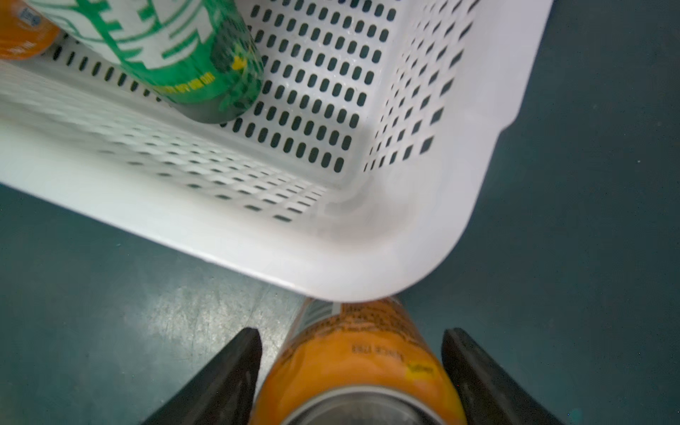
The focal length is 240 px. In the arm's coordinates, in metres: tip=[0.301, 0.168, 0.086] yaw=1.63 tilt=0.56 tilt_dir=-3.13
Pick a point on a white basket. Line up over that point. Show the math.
White basket: at (331, 272)
Spot straight below the gripper: (347, 343)
Gap right in the picture ≈ -0.005 m
Gap up in the picture ≈ 0.031 m
Picture right, in the arm's axes = (cos(yaw), sin(yaw)) = (cos(1.63), sin(1.63)) = (-0.059, 0.998)
Picture up, in the arm's axes = (-sin(yaw), cos(yaw)) = (-0.998, -0.059)
Move = gap right × picture right + gap up × picture up = -0.005 × (-0.059, 0.998) + 0.031 × (-0.998, -0.059) = (-0.031, -0.007) m
Goal = tip + move = (0.301, 0.168) + (-0.031, -0.007) = (0.270, 0.161) m
Distance to move = √((-0.031)² + (-0.007)²) = 0.032 m
Lined up to begin with (within 0.02 m)? 0.032 ≥ 0.02, so no
